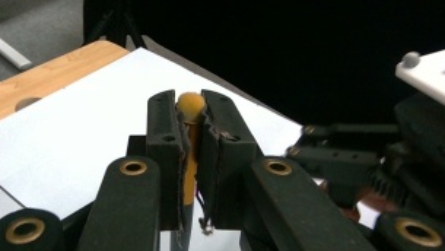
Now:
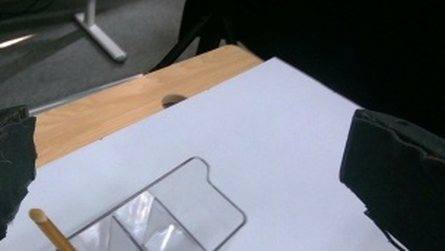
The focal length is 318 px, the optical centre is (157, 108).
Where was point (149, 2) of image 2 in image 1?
[55, 5]
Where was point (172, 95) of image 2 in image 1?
[27, 99]
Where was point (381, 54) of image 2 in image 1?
[261, 33]
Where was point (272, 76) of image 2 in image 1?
[134, 66]
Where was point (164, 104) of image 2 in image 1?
[16, 109]
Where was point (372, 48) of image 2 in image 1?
[253, 29]
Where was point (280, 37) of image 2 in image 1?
[178, 27]
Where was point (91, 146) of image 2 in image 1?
out of view
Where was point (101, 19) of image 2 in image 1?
[2, 29]
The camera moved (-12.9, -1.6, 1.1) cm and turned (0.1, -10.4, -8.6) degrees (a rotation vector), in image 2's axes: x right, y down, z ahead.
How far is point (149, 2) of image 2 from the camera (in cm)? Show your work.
Same point in image 1: (55, 5)
Lens distortion: small
With the camera's turn undone = (55, 5) rotated by (-0.1, 10.4, 8.6) degrees = (131, 0)
Shift in x = 131 − 149 = -18 px
Pixels from centre = 131 − 157 = -26 px
Depth = (focal length × move right − pixels from centre × move ahead) / shift = (318 × (-12.9) − (-26) × 1.1) / (-18) = (-4102.2 − (-28.6)) / (-18) = -4073.6 / (-18) = 226.3 cm
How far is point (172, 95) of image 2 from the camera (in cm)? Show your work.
Same point in image 1: (27, 99)
Lens distortion: small
With the camera's turn undone = (27, 99) rotated by (-0.1, 10.4, 8.6) degrees = (93, 86)
Shift in x = 93 − 172 = -79 px
Pixels from centre = 93 − 157 = -64 px
Depth = (focal length × move right − pixels from centre × move ahead) / shift = (318 × (-12.9) − (-64) × 1.1) / (-79) = (-4102.2 − (-70.4)) / (-79) = -4031.8 / (-79) = 51.0 cm
